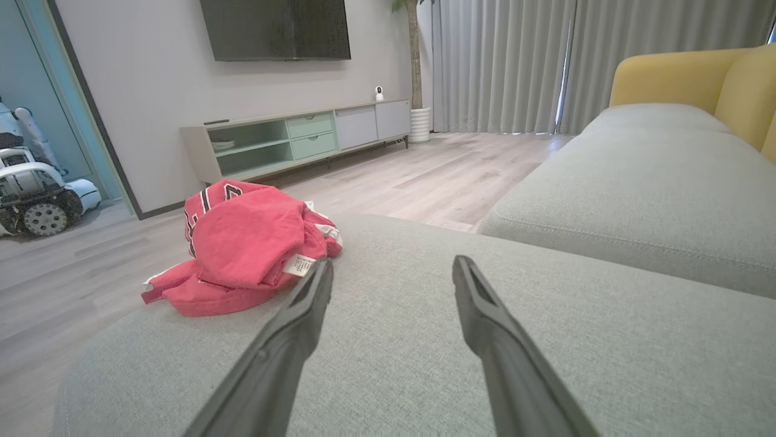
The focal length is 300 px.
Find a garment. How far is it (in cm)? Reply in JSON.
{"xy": [251, 226], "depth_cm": 32.6}
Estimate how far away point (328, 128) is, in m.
2.398
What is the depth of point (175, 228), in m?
1.684
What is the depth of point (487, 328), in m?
0.078
